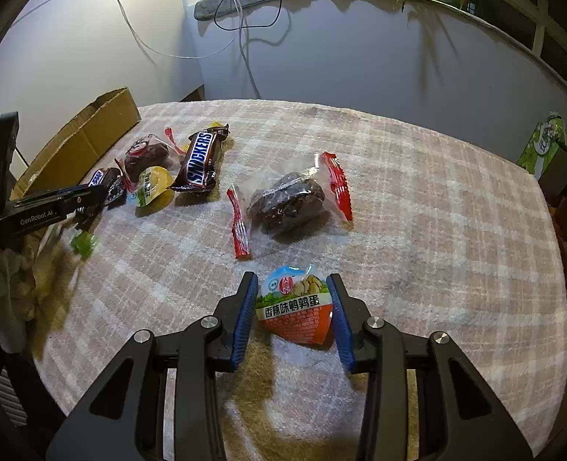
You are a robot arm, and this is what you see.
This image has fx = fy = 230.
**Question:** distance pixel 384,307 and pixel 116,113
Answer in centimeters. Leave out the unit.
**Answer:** 39.6

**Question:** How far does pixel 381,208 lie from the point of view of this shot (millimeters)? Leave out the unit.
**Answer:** 154

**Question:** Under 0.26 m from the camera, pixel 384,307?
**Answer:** yes

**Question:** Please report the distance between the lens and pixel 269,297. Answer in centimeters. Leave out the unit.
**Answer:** 11.0

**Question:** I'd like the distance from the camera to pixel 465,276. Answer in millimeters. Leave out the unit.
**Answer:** 117

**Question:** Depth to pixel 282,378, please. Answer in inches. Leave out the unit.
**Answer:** 4.0

